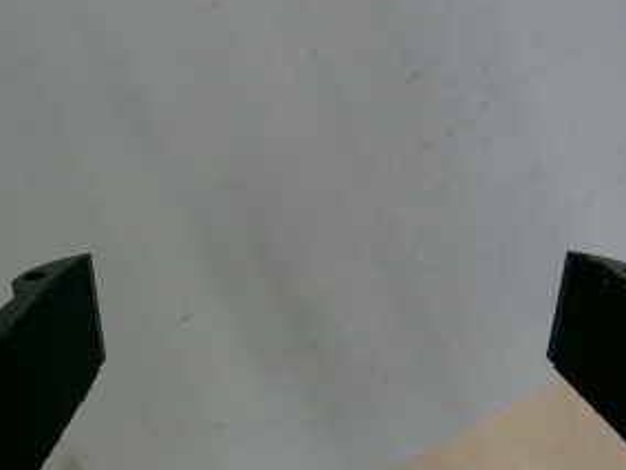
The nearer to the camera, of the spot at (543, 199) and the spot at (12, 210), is the spot at (12, 210).
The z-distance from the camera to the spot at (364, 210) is 19.2 cm.
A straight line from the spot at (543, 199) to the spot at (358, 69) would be 9.2 cm long.
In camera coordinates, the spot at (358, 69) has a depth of 18.6 cm.
